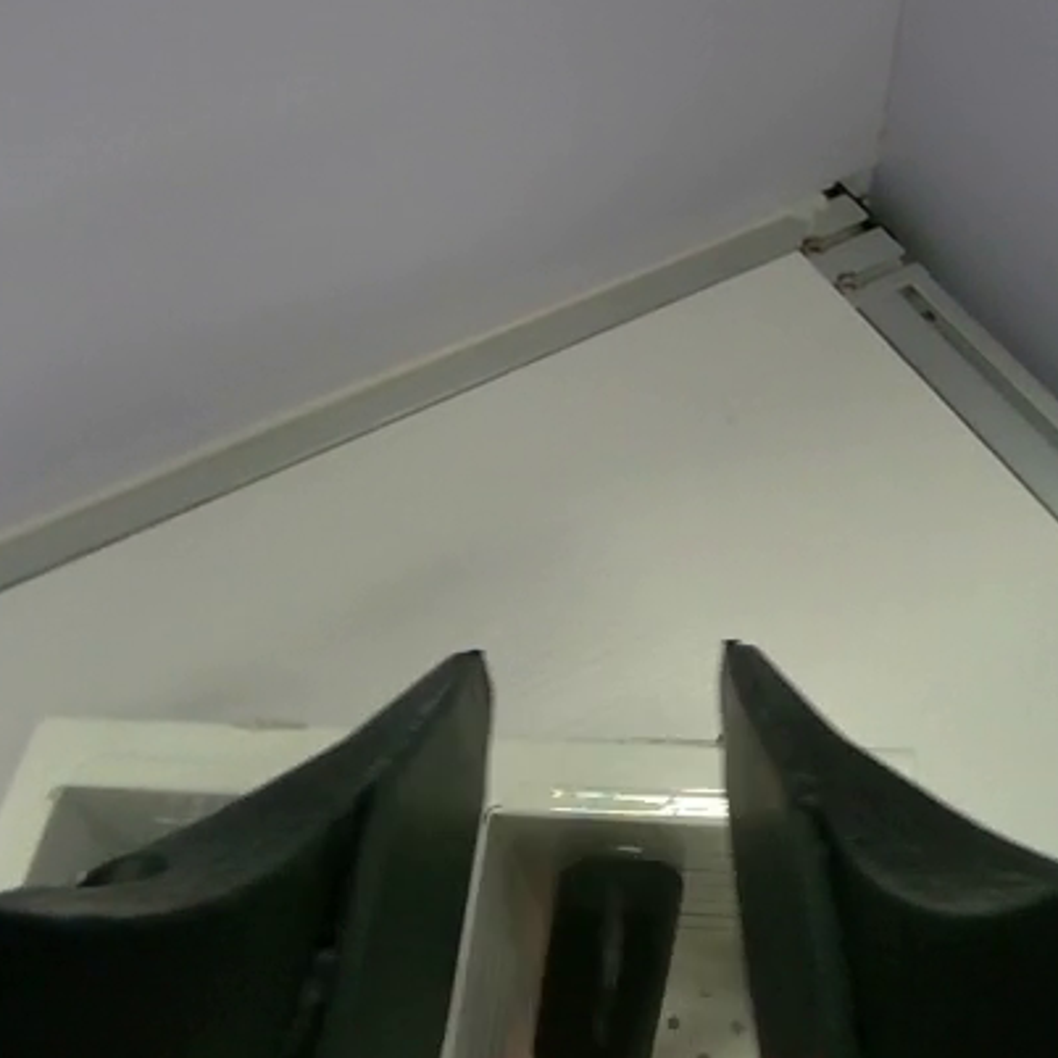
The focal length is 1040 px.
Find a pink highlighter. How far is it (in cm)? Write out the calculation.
Location: (619, 901)
Opposite edges: (540, 995), (660, 1013)
Span in the image = sqrt((660 - 540)^2 + (1013 - 995)^2) = 121 px
Physical span ≈ 2.4 cm
Depth = focal length * physical span / span in the image = 1040 * 2.4 / 121 = 20.6 cm
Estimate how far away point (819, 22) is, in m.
0.45
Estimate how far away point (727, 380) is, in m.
0.44
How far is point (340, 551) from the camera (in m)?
0.40
